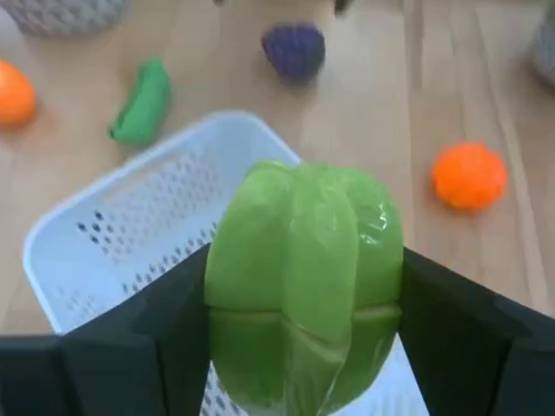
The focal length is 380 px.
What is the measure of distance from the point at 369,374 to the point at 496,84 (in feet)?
1.193

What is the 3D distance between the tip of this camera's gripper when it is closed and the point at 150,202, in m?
0.157

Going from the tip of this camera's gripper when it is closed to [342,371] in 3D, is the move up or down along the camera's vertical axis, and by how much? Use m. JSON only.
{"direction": "down", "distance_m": 0.023}

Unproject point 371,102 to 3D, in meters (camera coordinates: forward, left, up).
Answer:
(0.348, -0.087, 0.098)

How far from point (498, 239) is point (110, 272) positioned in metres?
0.292

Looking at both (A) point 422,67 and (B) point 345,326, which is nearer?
(B) point 345,326

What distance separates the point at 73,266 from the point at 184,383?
173 millimetres

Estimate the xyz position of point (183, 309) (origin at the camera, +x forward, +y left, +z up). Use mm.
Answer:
(70, 18, -19)

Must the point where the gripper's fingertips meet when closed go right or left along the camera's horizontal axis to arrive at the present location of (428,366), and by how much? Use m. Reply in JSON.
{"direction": "right", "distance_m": 0.028}

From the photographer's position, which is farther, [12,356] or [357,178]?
[357,178]

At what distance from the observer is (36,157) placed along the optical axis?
0.998 feet

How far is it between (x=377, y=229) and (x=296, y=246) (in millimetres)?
20

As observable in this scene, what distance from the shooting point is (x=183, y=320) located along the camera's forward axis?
0.070 m

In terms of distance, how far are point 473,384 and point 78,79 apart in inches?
15.23

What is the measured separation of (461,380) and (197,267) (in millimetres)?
59

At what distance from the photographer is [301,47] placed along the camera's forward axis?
317 millimetres

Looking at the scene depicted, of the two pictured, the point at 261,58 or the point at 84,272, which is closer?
the point at 84,272

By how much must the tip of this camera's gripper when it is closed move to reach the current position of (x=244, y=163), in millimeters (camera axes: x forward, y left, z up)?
(155, 29, 49)

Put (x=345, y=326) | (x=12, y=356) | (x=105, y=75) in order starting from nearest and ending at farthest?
1. (x=12, y=356)
2. (x=345, y=326)
3. (x=105, y=75)

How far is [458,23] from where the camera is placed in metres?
0.401

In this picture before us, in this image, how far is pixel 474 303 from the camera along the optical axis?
73 mm

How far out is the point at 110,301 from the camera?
0.252m

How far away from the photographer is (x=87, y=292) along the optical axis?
0.223 m

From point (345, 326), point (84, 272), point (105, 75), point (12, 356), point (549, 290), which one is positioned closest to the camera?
point (12, 356)

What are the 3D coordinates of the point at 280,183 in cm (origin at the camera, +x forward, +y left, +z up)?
(8.7, -0.1, 0.6)

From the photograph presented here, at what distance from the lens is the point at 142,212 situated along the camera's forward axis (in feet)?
0.786

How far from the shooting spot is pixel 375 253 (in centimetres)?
8.8
